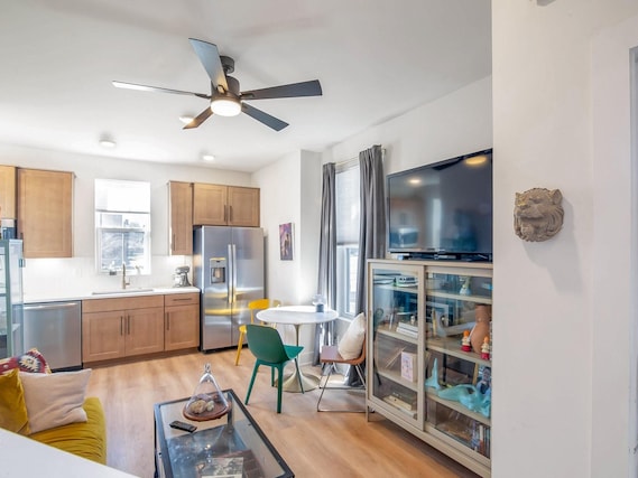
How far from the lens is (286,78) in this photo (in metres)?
2.50

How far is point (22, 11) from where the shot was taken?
181 centimetres

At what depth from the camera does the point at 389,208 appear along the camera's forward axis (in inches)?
115

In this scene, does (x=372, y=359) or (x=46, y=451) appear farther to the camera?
(x=372, y=359)

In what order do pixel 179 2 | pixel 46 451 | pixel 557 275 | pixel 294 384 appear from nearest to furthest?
pixel 46 451, pixel 557 275, pixel 179 2, pixel 294 384

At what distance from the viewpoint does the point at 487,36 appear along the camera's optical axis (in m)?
1.92

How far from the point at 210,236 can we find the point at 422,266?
10.7 ft

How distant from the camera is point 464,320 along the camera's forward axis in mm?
2259

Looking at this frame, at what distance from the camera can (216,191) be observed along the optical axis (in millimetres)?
5128

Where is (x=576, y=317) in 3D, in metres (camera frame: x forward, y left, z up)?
(1.02, -0.82, -0.25)

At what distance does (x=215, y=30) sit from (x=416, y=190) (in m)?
1.73

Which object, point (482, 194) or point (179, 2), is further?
point (482, 194)

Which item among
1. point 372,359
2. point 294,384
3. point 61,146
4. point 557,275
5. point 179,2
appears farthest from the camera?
point 61,146

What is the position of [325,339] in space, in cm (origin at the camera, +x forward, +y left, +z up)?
(400, -9, -121)

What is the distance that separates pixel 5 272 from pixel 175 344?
2.50 meters

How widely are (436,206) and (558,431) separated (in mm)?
1615

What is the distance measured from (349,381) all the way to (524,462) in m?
2.44

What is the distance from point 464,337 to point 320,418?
1488 mm

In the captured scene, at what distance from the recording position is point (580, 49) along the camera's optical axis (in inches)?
40.2

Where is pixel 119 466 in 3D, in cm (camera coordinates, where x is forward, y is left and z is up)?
(232, 135, -154)

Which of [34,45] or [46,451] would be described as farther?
[34,45]

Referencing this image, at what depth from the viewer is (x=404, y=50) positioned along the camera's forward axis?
2.11 m

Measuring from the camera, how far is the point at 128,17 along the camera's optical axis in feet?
6.06
